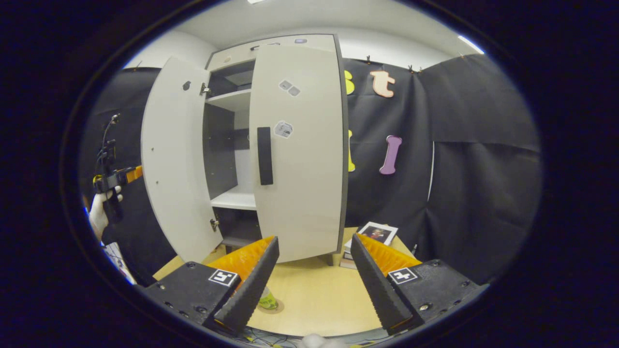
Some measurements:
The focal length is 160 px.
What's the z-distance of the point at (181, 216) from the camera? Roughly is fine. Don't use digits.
thirty-two centimetres
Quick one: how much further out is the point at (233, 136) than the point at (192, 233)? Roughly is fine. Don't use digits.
thirty centimetres
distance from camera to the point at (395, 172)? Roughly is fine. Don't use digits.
ninety-two centimetres
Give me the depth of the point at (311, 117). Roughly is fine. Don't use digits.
thirty-seven centimetres
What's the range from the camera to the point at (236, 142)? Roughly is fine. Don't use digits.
sixty-eight centimetres
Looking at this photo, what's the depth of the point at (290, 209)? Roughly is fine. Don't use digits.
forty-one centimetres
